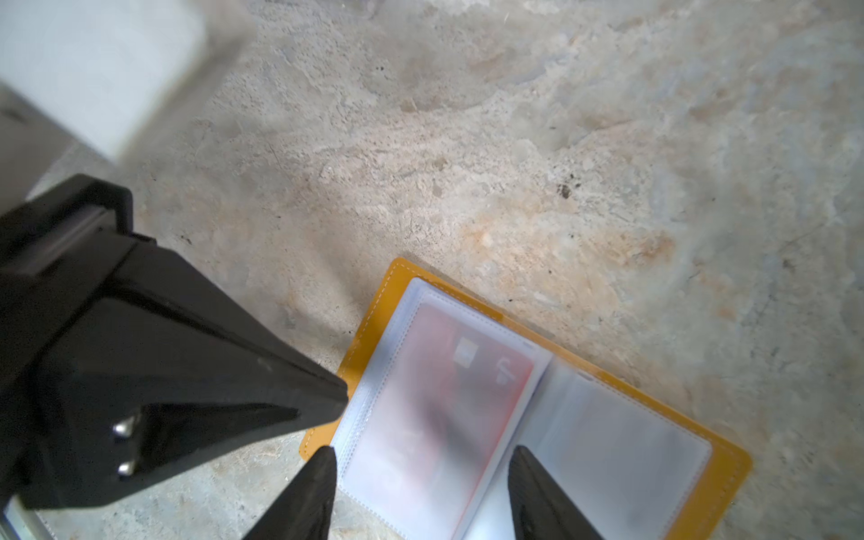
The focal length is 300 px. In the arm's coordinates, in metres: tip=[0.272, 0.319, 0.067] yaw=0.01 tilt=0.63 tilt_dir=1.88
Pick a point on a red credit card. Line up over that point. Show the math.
Red credit card: at (449, 397)
Spot straight below the gripper: (432, 426)
Gap right in the picture ~ 0.007 m
Gap up in the picture ~ 0.011 m
Picture right, in the arm's axes = (cos(yaw), sin(yaw)) = (cos(0.01), sin(0.01)) = (1.000, 0.010)
Picture up, in the arm's axes = (-sin(yaw), cos(yaw)) = (-0.010, 1.000)
Move = gap right * picture right + gap up * picture up = 0.007 * (1.000, 0.010) + 0.011 * (-0.010, 1.000) = (0.007, 0.011) m
Target = tip + move = (0.272, 0.319) + (0.007, 0.011) = (0.279, 0.330) m
Distance to move = sqrt(0.007**2 + 0.011**2) = 0.013 m
Lined up before the move (within 0.02 m)? 0.013 < 0.02, so yes
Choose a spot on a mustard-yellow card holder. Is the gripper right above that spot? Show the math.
Mustard-yellow card holder: at (729, 471)
Spot straight below the gripper: (432, 426)
Gap right in the picture ~ 0.113 m
Gap up in the picture ~ -0.012 m
Picture right, in the arm's axes = (cos(yaw), sin(yaw)) = (cos(0.01), sin(0.01)) = (1.000, 0.010)
Picture up, in the arm's axes = (-sin(yaw), cos(yaw)) = (-0.010, 1.000)
Move = gap right * picture right + gap up * picture up = 0.113 * (1.000, 0.010) + (-0.012) * (-0.010, 1.000) = (0.113, -0.011) m
Target = tip + move = (0.272, 0.319) + (0.113, -0.011) = (0.385, 0.308) m
Distance to move = sqrt(0.113**2 + (-0.011)**2) = 0.114 m
Lined up (within 0.02 m)? 0.114 >= 0.02, so no
